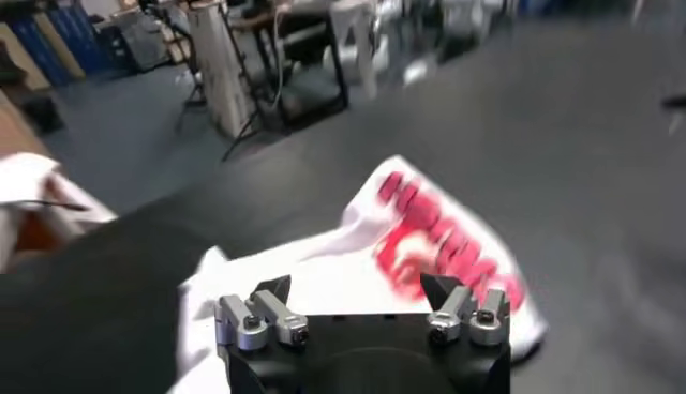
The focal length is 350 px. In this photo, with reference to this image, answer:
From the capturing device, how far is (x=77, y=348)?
0.352 metres

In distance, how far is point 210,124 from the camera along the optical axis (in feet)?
9.974

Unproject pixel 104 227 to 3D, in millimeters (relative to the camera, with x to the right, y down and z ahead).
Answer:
(-352, 44, 514)

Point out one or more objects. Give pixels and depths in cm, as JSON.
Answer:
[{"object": "shirt", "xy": [354, 257], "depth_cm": 33.2}]

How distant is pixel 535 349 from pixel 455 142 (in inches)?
11.82

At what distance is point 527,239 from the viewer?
0.336 meters

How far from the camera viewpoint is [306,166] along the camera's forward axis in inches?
20.71

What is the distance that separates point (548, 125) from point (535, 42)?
0.339 meters

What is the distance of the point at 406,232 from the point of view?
1.036 ft

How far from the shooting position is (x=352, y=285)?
0.309 meters

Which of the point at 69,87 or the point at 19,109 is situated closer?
the point at 19,109

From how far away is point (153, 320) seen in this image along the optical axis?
0.359 m

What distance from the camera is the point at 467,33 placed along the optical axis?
2001 millimetres

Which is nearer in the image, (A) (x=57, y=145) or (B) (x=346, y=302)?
(B) (x=346, y=302)

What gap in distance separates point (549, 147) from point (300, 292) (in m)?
0.354

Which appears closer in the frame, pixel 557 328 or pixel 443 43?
pixel 557 328

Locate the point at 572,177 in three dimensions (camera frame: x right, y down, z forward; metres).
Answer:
(0.254, -0.023, 0.387)

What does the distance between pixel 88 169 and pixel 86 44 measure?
15.194ft
